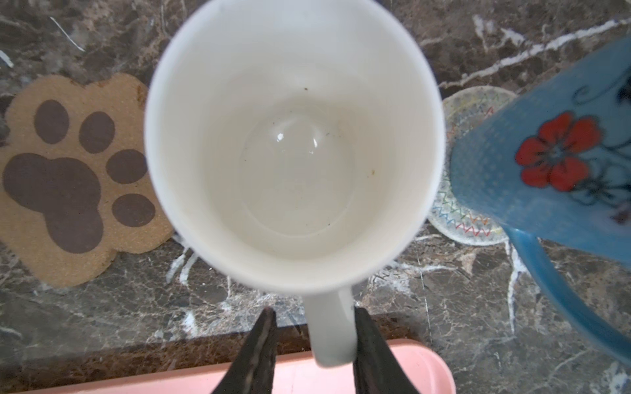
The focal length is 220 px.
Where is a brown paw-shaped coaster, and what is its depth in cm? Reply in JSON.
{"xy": [80, 207], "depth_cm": 13.5}
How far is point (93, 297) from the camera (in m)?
0.141
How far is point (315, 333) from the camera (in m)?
0.077
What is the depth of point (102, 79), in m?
0.144
